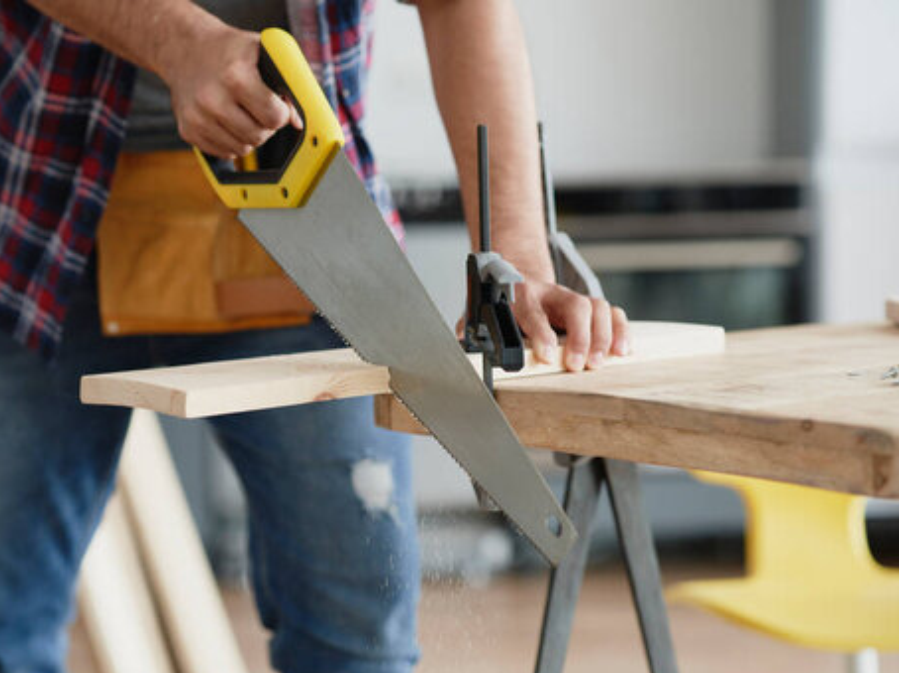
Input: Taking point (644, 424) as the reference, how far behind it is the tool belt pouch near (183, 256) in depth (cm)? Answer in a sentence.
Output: The tool belt pouch near (183, 256) sits 54 cm further back.
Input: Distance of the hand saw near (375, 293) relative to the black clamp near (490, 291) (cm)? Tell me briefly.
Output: About 11 cm apart.
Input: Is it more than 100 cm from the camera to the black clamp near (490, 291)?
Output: Yes
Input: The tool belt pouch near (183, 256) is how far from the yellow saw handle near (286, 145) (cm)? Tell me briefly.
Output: Roughly 39 cm.
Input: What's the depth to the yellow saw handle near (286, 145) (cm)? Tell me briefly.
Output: Somewhere near 176 cm.
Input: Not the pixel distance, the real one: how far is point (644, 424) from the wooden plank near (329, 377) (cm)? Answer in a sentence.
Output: My estimate is 25 cm.
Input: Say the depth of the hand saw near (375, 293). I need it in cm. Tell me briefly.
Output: 168 cm, roughly.
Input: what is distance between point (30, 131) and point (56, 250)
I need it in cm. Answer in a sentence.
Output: I get 12 cm.
